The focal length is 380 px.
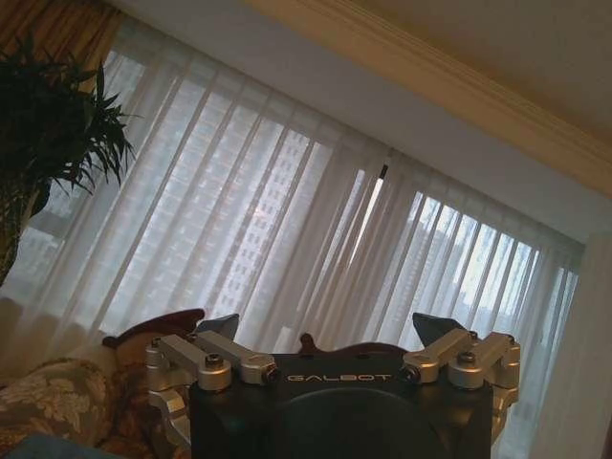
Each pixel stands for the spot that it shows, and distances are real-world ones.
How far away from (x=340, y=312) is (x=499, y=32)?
1.834 m

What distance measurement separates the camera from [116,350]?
1.683 metres

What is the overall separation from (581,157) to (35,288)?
3.170 meters

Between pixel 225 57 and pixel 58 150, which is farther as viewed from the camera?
pixel 225 57

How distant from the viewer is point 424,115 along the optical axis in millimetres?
1973

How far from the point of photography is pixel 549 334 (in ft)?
9.739

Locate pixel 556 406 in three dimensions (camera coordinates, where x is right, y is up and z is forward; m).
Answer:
(1.497, -1.042, 2.239)

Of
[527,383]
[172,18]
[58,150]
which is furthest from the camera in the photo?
[527,383]

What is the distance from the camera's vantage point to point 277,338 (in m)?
2.493

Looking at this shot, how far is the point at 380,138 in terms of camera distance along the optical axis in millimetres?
2476

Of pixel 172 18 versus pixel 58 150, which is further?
pixel 172 18

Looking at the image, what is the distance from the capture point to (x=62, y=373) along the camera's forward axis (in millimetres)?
1284

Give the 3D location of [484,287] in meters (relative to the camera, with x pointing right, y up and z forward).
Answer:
(1.367, -0.414, 2.887)

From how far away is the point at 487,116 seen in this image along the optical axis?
188.1 centimetres

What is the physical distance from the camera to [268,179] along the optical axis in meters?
2.566

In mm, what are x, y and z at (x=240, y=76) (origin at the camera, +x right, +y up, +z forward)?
(-456, 1076, 2576)

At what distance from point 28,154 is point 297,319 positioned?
5.679 feet

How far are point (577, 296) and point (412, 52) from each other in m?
1.865

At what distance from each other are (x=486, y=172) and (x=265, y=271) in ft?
5.029

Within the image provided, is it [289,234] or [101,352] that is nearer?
[101,352]

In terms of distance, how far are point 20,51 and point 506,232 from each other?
3.205 m

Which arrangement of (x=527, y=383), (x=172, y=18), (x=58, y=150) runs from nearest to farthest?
1. (x=58, y=150)
2. (x=172, y=18)
3. (x=527, y=383)

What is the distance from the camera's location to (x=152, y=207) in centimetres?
238.9
